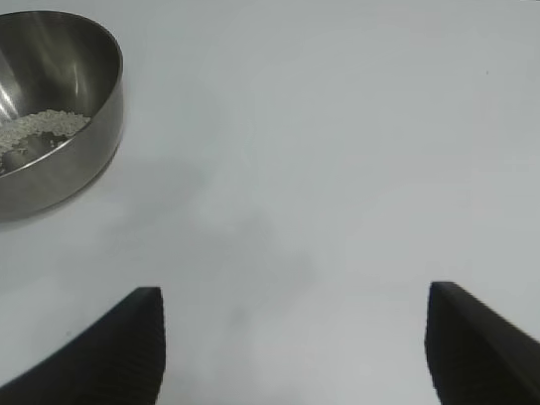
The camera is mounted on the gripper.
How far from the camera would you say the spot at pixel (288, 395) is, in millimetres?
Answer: It's about 306 mm away.
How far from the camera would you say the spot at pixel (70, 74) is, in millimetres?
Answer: It's about 481 mm away.
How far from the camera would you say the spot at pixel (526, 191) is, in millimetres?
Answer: It's about 411 mm away.
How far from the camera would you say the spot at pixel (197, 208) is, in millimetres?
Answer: It's about 404 mm away.
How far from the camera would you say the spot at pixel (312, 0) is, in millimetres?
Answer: It's about 627 mm away.
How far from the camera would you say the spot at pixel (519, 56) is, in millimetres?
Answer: It's about 540 mm away.
